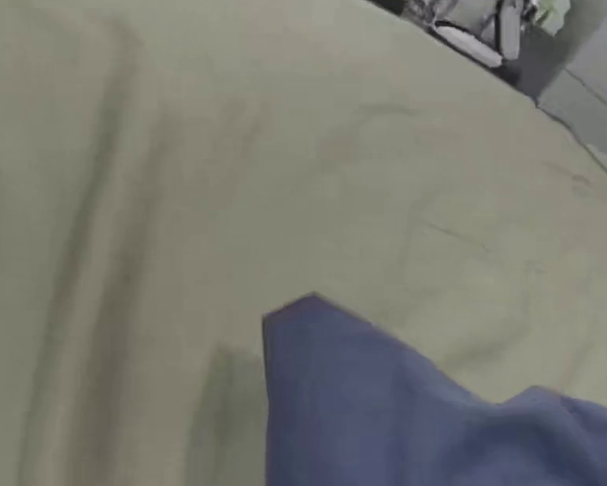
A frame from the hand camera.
Prompt: What's the depth of the point at <300, 9> in this frame, in cm?
Response: 55.9cm

Prompt: How far is the point at <343, 239> to the point at <300, 9>, in cm?
Response: 45.2cm

Prompt: Along the viewing direction, how far away is the point at <325, 162>, in cm?
Response: 28.1cm

Prompt: what depth is the point at <423, 270> at
I need it in cm.
Response: 24.1cm

Prompt: does the point at <158, 168> exceed 9cm in distance from the camera
Response: yes

Prompt: I want to know how far the point at <343, 239> is from the camera. I need it in cm.
Response: 23.1cm

Prompt: does the point at <453, 12> sit further than 770cm away from the lens
Response: no

